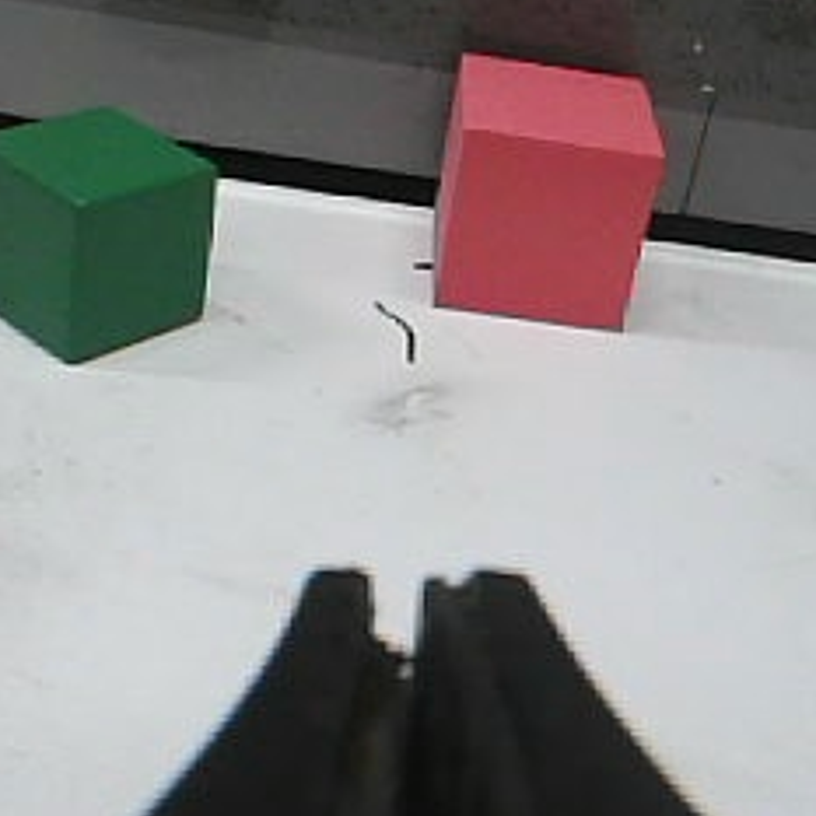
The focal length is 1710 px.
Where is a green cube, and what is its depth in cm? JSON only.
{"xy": [89, 208], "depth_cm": 44.1}
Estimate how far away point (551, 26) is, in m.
0.55
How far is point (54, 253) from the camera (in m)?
0.45
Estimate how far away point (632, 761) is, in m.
0.10
